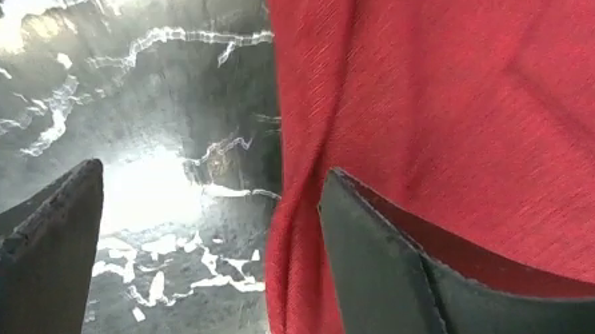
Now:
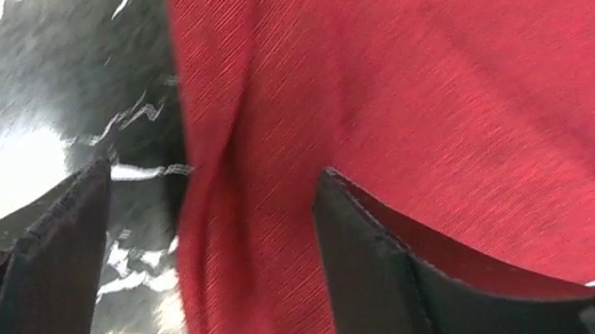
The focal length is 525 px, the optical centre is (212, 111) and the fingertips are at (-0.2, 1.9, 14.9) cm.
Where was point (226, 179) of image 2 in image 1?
[310, 203]
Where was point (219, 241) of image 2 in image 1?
[302, 253]
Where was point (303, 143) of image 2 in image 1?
[382, 181]
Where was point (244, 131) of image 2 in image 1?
[327, 164]
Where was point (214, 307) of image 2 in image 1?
[293, 310]
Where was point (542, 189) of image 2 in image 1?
out of view
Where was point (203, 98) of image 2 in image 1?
[295, 134]
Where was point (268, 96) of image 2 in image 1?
[351, 137]
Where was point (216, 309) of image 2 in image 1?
[296, 312]
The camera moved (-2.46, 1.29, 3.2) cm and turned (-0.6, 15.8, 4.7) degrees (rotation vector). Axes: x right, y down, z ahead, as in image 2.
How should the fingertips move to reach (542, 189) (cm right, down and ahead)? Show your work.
Match in image 1: out of view, so can't triangulate
Depth ≈ 20.3 cm
Right of the camera = (x - centre x) · depth / focal length = (542 - 212) · 20.3 / 525 = 12.8 cm
Down from the camera = (y - centre y) · depth / focal length = (189 - 111) · 20.3 / 525 = 3.0 cm
From the fingertips = (right, down, depth) - fingertips = (12.8, 3.0, 20.3) - (-0.2, 1.9, 14.9) = (13.0, 1.1, 5.4) cm
Is that point where the fingertips would close? no
